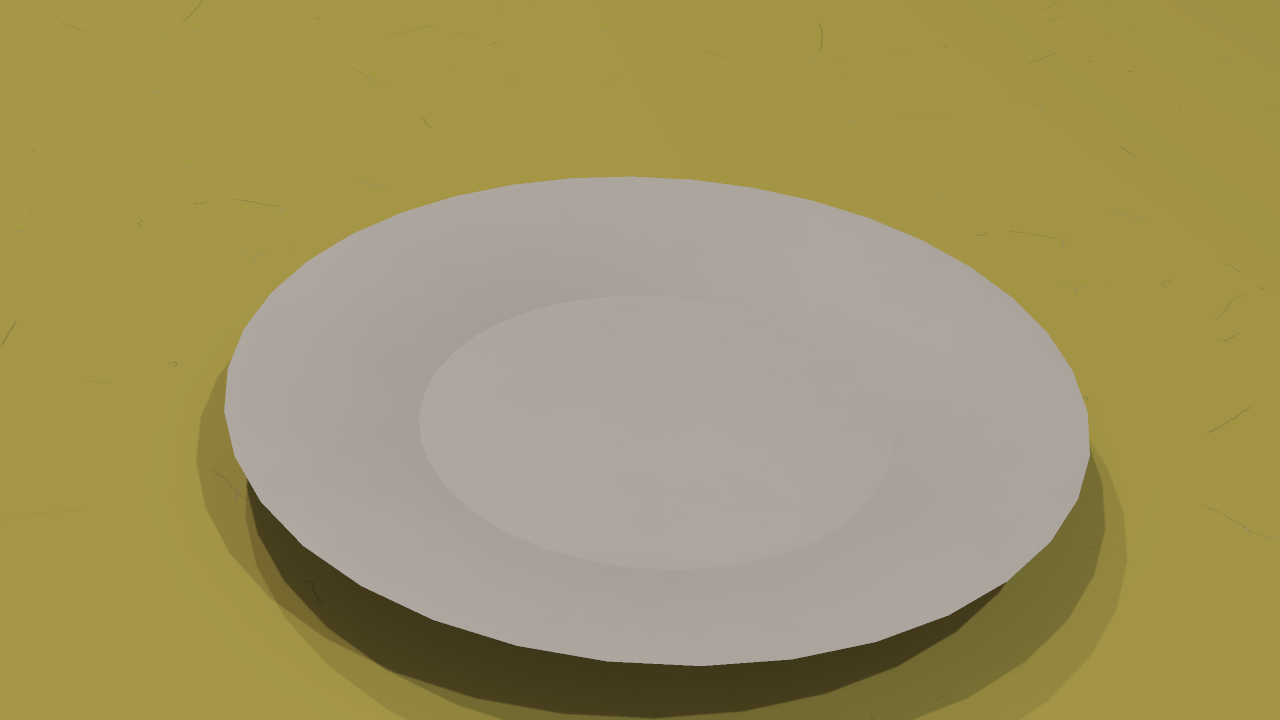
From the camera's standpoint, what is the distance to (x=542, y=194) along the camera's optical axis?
40.7 centimetres

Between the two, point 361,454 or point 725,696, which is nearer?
point 725,696

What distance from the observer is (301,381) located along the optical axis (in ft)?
1.111

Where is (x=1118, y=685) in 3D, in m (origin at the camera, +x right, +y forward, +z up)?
(0.084, 0.295, -0.057)

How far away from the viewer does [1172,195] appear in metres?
0.456

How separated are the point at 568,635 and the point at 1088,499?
0.121 meters

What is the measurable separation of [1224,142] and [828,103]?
11.4cm

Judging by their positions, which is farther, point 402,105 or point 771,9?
point 771,9

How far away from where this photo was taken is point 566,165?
45.4 centimetres

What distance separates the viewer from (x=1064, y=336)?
0.392 metres

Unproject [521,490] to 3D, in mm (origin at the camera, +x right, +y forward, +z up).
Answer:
(-23, 327, -25)

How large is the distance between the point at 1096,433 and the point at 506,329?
0.426ft

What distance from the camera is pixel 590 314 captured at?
382 mm

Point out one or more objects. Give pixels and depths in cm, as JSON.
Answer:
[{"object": "plate", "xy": [657, 421], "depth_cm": 34.8}]

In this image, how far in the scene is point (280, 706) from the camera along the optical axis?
0.921 feet

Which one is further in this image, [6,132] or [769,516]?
[6,132]

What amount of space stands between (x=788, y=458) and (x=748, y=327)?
5.0 centimetres

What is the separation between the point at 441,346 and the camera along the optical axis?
366 mm
